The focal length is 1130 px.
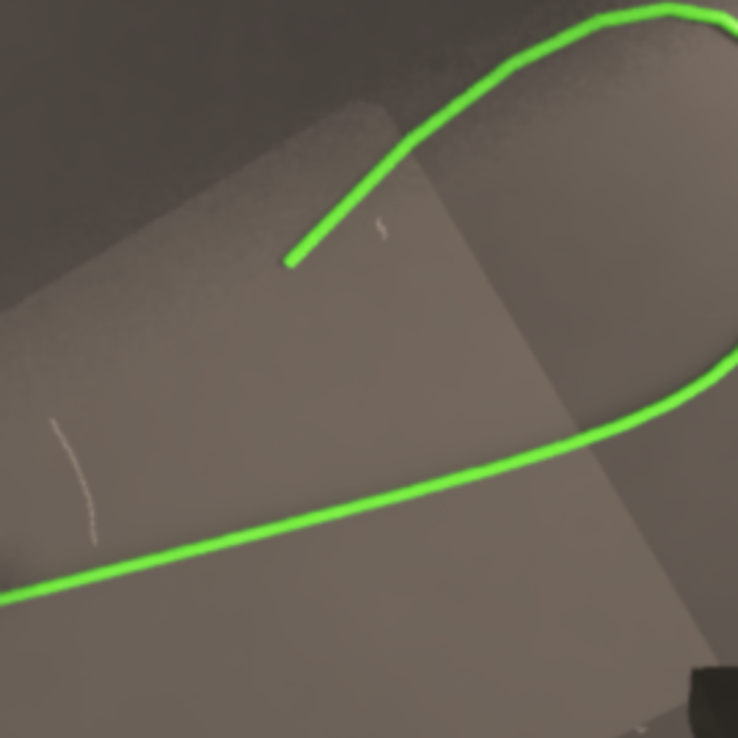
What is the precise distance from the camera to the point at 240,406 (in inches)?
13.31

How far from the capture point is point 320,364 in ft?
1.093

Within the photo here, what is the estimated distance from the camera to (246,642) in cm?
36.6

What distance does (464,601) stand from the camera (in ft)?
1.183

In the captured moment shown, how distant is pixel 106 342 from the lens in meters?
0.332

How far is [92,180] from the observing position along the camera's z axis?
0.315 m

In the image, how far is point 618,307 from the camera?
1.071 ft

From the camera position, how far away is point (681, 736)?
378mm

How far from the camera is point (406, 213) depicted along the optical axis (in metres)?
0.317
